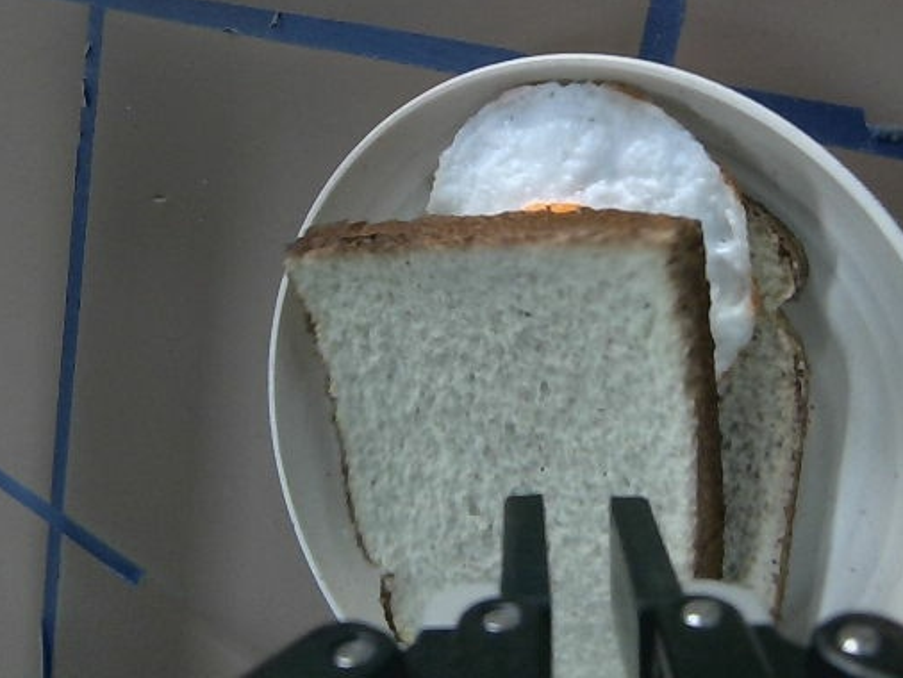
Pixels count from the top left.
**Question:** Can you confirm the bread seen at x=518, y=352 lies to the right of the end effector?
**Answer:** nope

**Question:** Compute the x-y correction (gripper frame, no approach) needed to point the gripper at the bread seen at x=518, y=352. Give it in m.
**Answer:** left 0.010 m; up 0.030 m

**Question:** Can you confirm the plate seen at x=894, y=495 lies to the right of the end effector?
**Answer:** yep

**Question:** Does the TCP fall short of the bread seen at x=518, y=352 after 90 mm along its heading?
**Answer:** nope

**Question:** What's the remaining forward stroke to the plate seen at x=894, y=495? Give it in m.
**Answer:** ~0.036 m

